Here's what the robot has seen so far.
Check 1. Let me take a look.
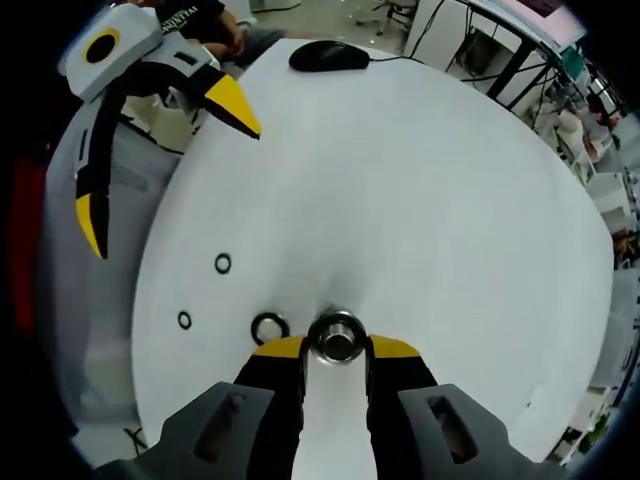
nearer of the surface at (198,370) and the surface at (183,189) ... The surface at (198,370)
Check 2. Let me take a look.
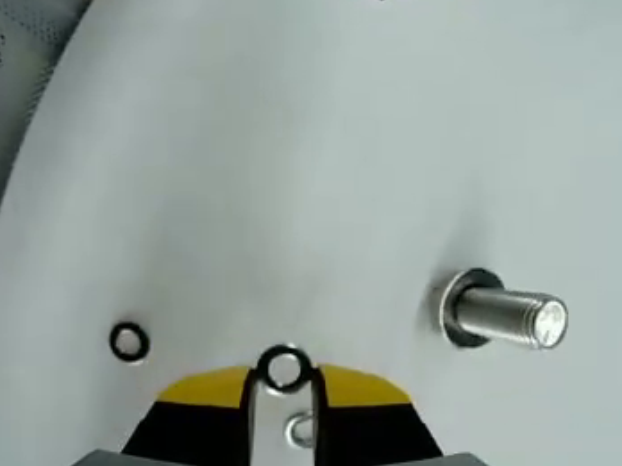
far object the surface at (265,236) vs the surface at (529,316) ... The surface at (265,236)
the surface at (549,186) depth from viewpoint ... 180 millimetres
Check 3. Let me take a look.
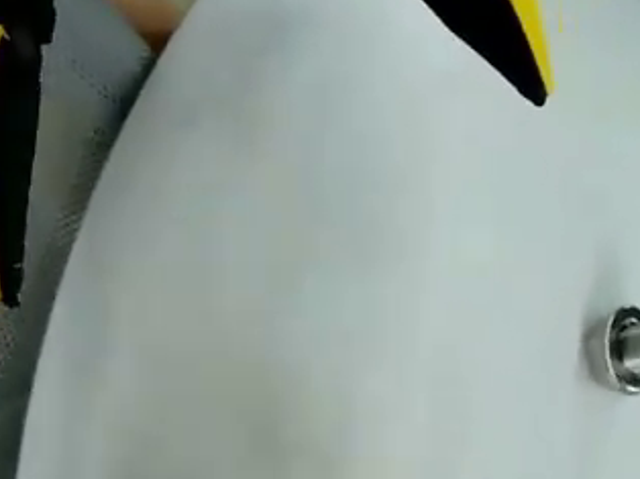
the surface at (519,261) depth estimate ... 163 millimetres
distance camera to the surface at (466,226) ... 166 millimetres
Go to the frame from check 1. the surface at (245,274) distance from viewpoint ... 177 millimetres
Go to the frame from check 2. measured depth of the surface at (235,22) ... 164 millimetres
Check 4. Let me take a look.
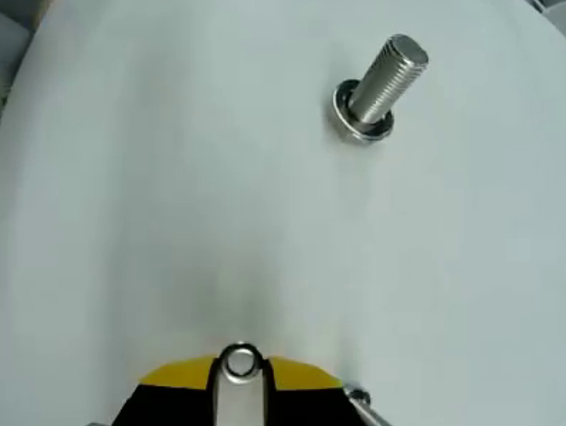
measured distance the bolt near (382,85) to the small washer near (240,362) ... 136 millimetres
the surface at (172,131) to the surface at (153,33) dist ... 79 millimetres
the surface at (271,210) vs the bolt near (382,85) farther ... The surface at (271,210)
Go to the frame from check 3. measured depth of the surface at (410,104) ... 188 millimetres
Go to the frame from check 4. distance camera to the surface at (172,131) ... 144 millimetres
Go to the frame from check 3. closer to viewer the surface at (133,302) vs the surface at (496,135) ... The surface at (133,302)
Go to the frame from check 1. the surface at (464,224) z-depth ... 182 millimetres
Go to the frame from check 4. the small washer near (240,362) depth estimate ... 121 millimetres
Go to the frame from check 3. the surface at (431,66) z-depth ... 200 millimetres
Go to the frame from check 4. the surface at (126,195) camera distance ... 133 millimetres
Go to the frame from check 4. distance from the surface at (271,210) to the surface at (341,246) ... 38 millimetres
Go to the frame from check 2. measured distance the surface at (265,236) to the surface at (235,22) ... 107 millimetres
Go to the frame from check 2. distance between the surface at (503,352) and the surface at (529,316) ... 79 millimetres
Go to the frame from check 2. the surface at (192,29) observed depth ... 161 millimetres
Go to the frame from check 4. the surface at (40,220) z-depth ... 121 millimetres
